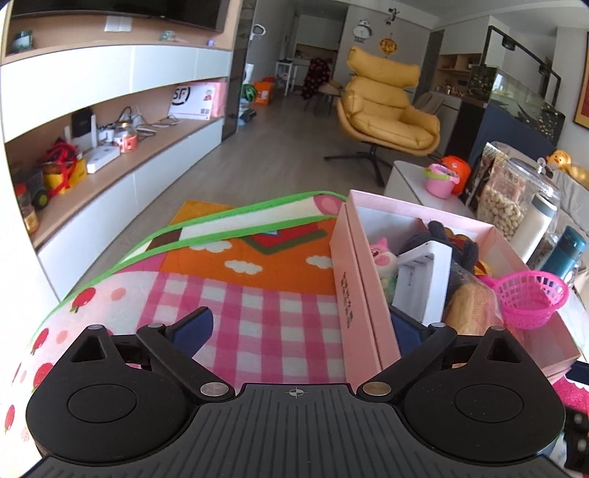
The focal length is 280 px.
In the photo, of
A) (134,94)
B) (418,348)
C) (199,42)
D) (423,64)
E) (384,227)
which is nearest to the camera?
(418,348)

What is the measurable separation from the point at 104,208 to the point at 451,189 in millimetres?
1258

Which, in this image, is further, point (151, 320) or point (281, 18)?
point (281, 18)

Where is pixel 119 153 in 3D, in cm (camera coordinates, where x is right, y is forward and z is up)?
(-79.8, 102.0, 40.6)

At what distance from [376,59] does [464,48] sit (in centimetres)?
249.9

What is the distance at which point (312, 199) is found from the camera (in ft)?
1.160

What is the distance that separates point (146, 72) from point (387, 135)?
4.686 feet

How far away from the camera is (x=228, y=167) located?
1700 mm

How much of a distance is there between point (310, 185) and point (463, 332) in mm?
1600

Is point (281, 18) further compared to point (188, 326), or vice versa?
point (281, 18)

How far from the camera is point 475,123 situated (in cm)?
171.7

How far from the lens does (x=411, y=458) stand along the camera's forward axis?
36 mm

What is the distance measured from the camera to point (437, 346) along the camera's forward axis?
77 millimetres

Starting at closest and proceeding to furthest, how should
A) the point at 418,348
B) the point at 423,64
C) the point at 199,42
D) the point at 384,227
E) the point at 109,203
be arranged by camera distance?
1. the point at 418,348
2. the point at 384,227
3. the point at 109,203
4. the point at 199,42
5. the point at 423,64

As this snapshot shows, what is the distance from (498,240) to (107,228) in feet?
3.827

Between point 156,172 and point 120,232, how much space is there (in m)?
0.365

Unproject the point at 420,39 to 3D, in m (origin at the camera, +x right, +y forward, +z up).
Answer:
(2.481, 3.899, 4.002)

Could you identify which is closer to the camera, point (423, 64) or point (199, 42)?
point (199, 42)

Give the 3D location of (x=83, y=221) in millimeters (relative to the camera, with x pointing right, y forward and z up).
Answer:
(-730, 743, 71)

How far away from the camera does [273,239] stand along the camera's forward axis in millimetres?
281

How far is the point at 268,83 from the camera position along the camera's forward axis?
3614 mm

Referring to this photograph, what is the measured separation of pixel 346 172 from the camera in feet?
6.462

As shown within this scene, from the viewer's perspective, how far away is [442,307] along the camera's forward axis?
14.5 cm
